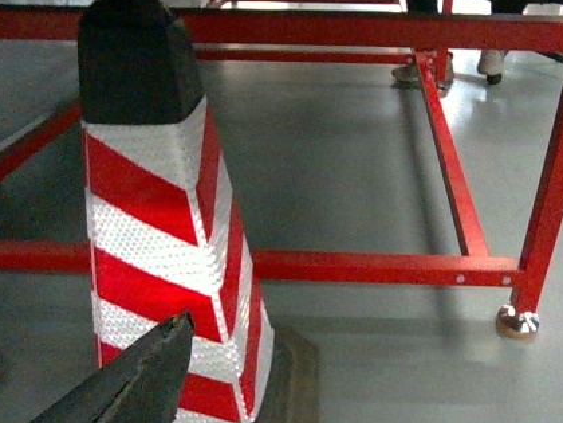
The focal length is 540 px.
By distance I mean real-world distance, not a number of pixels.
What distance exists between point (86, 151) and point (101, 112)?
1.80 inches

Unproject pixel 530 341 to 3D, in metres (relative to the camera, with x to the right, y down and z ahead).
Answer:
(0.448, 0.236, 0.927)

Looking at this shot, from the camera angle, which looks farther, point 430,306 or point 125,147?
point 430,306

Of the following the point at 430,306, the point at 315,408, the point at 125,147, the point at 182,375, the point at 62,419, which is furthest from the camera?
the point at 430,306

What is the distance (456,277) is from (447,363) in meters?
0.149

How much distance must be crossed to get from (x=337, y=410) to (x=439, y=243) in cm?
48.4

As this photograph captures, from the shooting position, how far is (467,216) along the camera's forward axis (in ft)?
3.390

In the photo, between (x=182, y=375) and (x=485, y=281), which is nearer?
(x=182, y=375)

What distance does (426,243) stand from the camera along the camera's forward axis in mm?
1173

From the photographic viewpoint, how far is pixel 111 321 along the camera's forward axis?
2.132 ft

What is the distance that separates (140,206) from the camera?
1.915 feet

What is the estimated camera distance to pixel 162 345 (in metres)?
0.092

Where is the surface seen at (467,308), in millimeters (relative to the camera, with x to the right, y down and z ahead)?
(361, 189, 1014)

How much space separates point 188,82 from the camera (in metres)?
0.563

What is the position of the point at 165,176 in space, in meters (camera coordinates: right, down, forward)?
(-0.117, -0.035, 0.568)

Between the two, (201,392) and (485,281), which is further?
(485,281)

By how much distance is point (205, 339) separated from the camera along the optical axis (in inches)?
25.61

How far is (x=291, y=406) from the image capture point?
821mm

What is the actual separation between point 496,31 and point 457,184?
51.4 cm

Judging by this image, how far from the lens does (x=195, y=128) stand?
58.3 cm

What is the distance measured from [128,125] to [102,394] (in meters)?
0.496

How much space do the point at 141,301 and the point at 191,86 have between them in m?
0.248

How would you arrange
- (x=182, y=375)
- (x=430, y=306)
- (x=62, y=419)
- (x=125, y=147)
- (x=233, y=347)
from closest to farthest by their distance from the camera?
(x=62, y=419)
(x=182, y=375)
(x=125, y=147)
(x=233, y=347)
(x=430, y=306)
